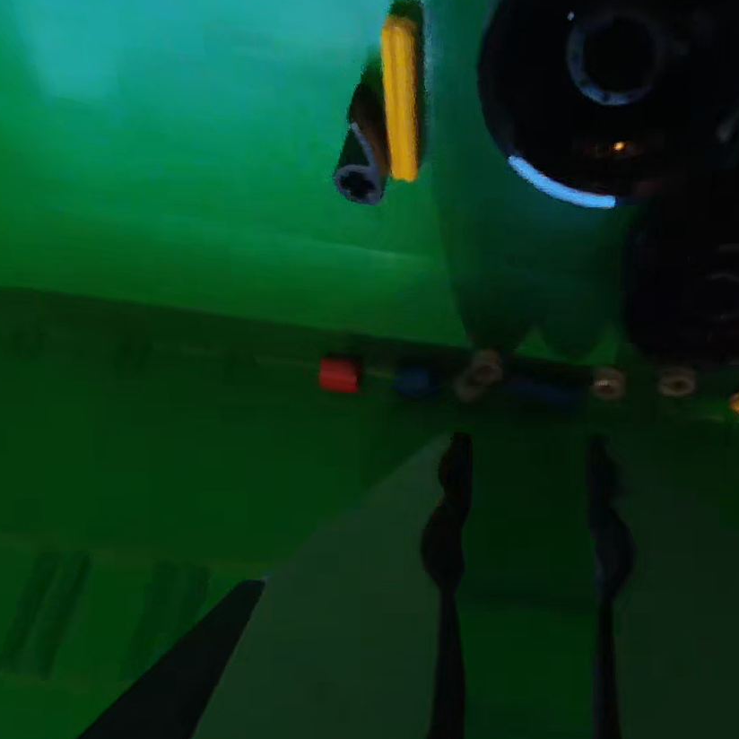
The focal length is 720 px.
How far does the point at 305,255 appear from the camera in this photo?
0.477 feet

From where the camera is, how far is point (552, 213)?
4.81 inches

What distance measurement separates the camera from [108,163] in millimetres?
140

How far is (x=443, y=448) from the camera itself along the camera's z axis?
12.2cm

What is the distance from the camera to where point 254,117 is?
124 mm

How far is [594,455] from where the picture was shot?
0.12 meters
